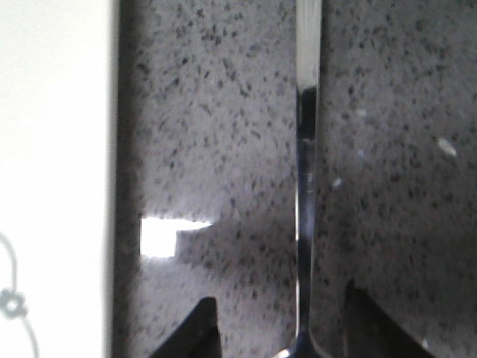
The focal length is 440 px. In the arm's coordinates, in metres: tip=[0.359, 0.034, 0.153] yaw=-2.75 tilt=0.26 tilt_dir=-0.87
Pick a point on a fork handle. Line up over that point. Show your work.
Fork handle: pixel (305, 228)
Spot straight below the gripper: (292, 286)
Error right in the image ≈ 0.005 m
Error up in the image ≈ 0.020 m
Image right, in the arm's axes = (cos(yaw), sin(yaw)) = (cos(-2.75), sin(-2.75)) = (-0.924, -0.382)
Image up, in the arm's axes = (-sin(yaw), cos(yaw)) = (0.382, -0.924)
Move = error right · image right + error up · image up = 0.005 · (-0.924, -0.382) + 0.020 · (0.382, -0.924) = (0.003, -0.020) m
New position = tip + move = (0.359, 0.034) + (0.003, -0.020) = (0.362, 0.014) m
Length of the move = √(0.003² + (-0.020)²) = 0.02022 m
Lined up before the move (within 0.02 m)? 0.02022 ≥ 0.02, so no
